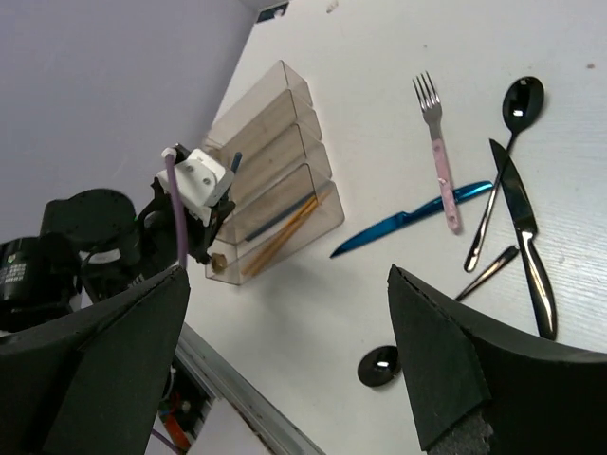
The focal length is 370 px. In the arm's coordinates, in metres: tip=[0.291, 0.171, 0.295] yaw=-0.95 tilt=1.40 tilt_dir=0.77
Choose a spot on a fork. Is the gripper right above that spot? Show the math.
Fork: at (429, 97)
Where the gripper would land: (495, 354)
Gap right in the image ≈ -0.010 m
Gap up in the image ≈ 0.317 m
Image right, in the arm's axes = (cos(yaw), sin(yaw)) = (cos(-0.95), sin(-0.95)) = (0.582, -0.813)
Image up, in the arm's axes = (-sin(yaw), cos(yaw)) = (0.813, 0.582)
Move = gap right × image right + gap up × image up = -0.010 × (0.582, -0.813) + 0.317 × (0.813, 0.582) = (0.252, 0.193) m
Goal = tip + move = (0.291, 0.171) + (0.252, 0.193) = (0.543, 0.364) m
Length of the move = √(0.252² + 0.193²) = 0.317 m
Lined up (within 0.02 m)? 0.317 ≥ 0.02, so no
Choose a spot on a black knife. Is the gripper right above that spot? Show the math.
Black knife: at (542, 298)
Where the gripper would land: (495, 354)
Gap right in the image ≈ 0.049 m
Gap up in the image ≈ 0.043 m
Image right, in the arm's axes = (cos(yaw), sin(yaw)) = (cos(-0.95), sin(-0.95)) = (0.582, -0.813)
Image up, in the arm's axes = (-sin(yaw), cos(yaw)) = (0.813, 0.582)
Move = gap right × image right + gap up × image up = 0.049 × (0.582, -0.813) + 0.043 × (0.813, 0.582) = (0.063, -0.015) m
Goal = tip + move = (0.291, 0.171) + (0.063, -0.015) = (0.354, 0.156) m
Length of the move = √(0.063² + (-0.015)²) = 0.065 m
Lined up (within 0.02 m)? 0.065 ≥ 0.02, so no
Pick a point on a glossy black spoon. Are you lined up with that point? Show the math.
Glossy black spoon: at (524, 100)
Where the gripper would land: (495, 354)
Gap right in the image ≈ 0.086 m
Gap up in the image ≈ 0.239 m
Image right, in the arm's axes = (cos(yaw), sin(yaw)) = (cos(-0.95), sin(-0.95)) = (0.582, -0.813)
Image up, in the arm's axes = (-sin(yaw), cos(yaw)) = (0.813, 0.582)
Move = gap right × image right + gap up × image up = 0.086 × (0.582, -0.813) + 0.239 × (0.813, 0.582) = (0.244, 0.069) m
Goal = tip + move = (0.291, 0.171) + (0.244, 0.069) = (0.535, 0.240) m
Length of the move = √(0.244² + 0.069²) = 0.254 m
Lined up (within 0.02 m)? 0.254 ≥ 0.02, so no
